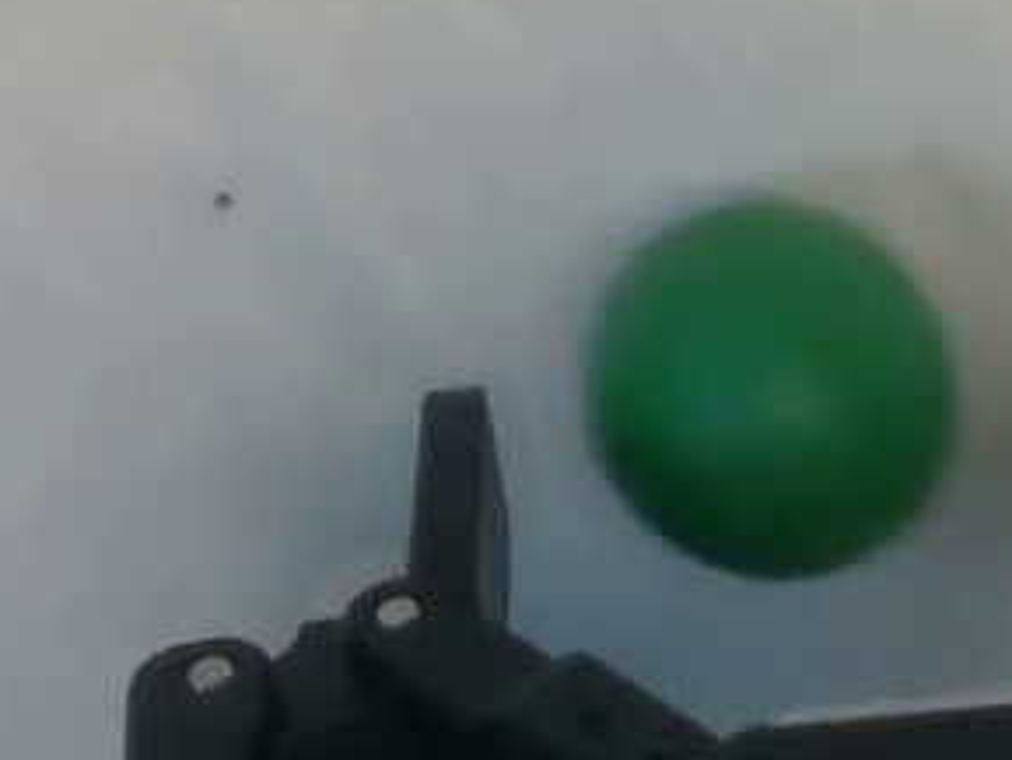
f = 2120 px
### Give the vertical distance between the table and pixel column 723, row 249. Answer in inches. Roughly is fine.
~1 inch

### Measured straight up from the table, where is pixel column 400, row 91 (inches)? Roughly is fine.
~0 inches

